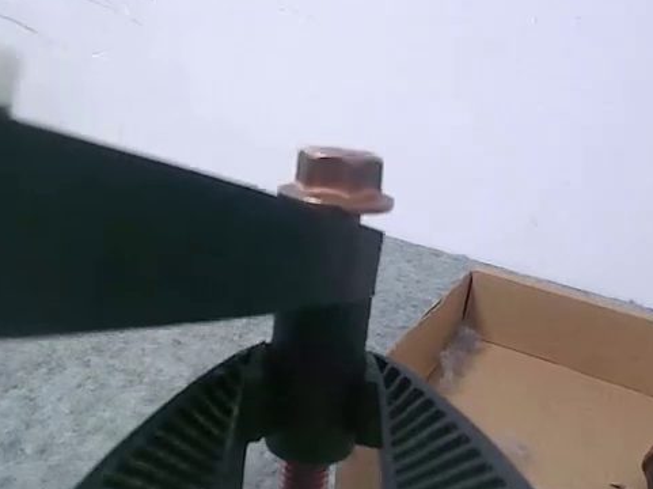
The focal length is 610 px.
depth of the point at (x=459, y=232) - 476 millimeters.
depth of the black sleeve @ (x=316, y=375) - 117 millimeters.
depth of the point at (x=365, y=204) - 117 millimeters.
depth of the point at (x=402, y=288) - 420 millimeters.
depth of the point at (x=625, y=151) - 407 millimeters.
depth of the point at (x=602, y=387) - 322 millimeters.
